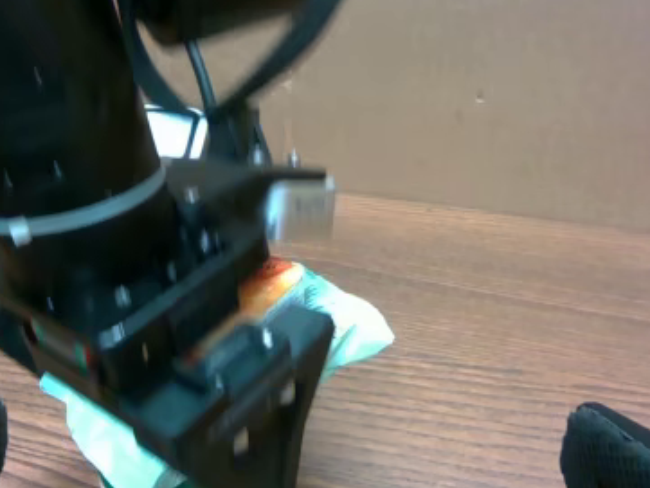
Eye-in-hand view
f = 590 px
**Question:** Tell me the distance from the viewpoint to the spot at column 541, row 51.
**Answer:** Approximately 21.5 inches.

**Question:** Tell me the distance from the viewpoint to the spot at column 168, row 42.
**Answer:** Approximately 6.1 inches.

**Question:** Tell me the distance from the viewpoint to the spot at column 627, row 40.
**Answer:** Approximately 20.8 inches.

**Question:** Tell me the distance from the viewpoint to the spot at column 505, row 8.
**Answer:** Approximately 21.1 inches.

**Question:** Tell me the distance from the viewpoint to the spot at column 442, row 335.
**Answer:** Approximately 16.9 inches.

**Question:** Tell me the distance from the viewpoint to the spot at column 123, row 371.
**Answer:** Approximately 5.6 inches.

